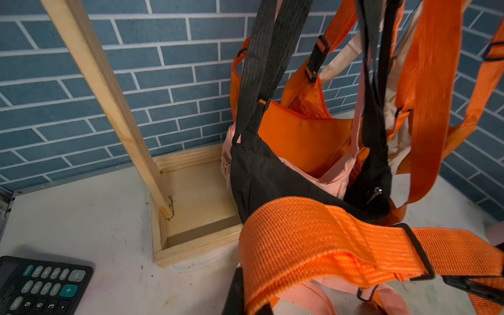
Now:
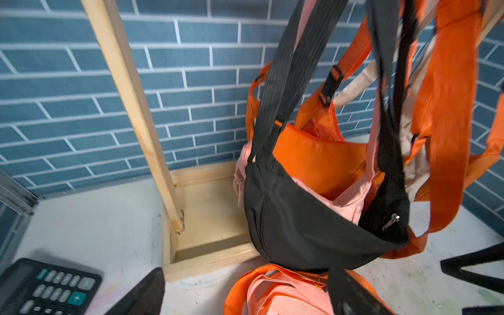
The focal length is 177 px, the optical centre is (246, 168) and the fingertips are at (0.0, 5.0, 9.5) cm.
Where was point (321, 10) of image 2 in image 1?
out of view
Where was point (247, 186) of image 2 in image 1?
[233, 168]
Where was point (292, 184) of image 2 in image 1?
[278, 164]
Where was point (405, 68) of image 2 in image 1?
[391, 38]
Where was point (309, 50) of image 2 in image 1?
[291, 19]
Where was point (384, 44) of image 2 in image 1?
[370, 13]
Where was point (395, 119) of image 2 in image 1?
[380, 93]
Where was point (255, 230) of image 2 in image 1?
[243, 211]
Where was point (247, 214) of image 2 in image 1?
[235, 196]
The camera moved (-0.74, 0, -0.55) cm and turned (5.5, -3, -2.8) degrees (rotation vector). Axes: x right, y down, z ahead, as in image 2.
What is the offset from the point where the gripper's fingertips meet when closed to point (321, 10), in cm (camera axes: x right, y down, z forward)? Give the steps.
In image 1: out of view, so can't triangulate
Depth by eye ≈ 18.5 cm
Right of the camera ≈ 7.8 cm
Down from the camera ≈ -15.5 cm
From the fingertips = (right, down, depth) - fingertips = (7.8, -15.5, 18.5) - (0.0, 5.0, 9.5) = (7.8, -20.5, 9.0) cm
Is that point where the fingertips would close? no
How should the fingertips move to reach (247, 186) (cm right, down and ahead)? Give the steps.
In image 1: (233, 168)
Lens distortion: small
Without the rotation = (233, 168) rotated by (-5.5, 3, 2.8) degrees = (242, 185)
Shift in x = 242 - 247 = -5 px, too small to triangulate
Depth by eye ≈ 26.9 cm
Right of the camera = (x - centre x) × depth / focal length = (247 - 246) × 26.9 / 177 = 0.2 cm
Down from the camera = (y - centre y) × depth / focal length = (186 - 168) × 26.9 / 177 = 2.7 cm
From the fingertips = (right, down, depth) - fingertips = (0.2, 2.7, 26.9) - (0.0, 5.0, 9.5) = (0.2, -2.3, 17.4) cm
Is that point where the fingertips would close? no
